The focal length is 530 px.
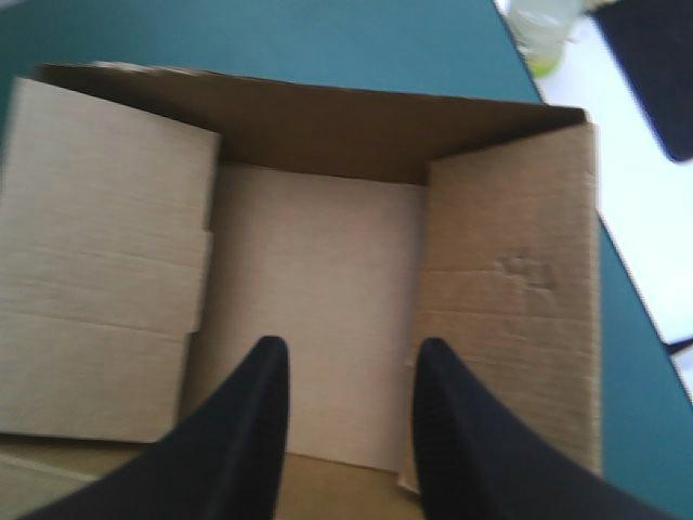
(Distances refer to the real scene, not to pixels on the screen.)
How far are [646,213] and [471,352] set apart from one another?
295 mm

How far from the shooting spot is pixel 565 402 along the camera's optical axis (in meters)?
0.229

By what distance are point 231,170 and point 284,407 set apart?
294mm

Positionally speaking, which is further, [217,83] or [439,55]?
[439,55]

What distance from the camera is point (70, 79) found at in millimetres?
306

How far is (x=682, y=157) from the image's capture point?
48.3cm

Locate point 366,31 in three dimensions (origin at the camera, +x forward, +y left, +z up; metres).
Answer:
(0.407, -0.016, 0.154)

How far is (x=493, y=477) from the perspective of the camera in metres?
0.069

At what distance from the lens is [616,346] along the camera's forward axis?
0.322 meters

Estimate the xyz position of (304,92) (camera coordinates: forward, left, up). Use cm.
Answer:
(27.6, 2.1, 7.3)

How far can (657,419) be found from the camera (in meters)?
0.309

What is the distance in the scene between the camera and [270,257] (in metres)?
0.366

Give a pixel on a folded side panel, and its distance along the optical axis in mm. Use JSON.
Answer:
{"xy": [108, 270], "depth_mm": 291}

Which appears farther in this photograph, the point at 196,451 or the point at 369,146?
the point at 369,146

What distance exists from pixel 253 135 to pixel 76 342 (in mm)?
155

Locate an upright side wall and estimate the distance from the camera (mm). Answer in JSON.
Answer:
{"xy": [508, 293], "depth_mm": 267}

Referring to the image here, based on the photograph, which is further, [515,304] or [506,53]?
[506,53]

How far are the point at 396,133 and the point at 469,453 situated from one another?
242 millimetres

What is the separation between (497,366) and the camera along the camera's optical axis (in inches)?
10.23
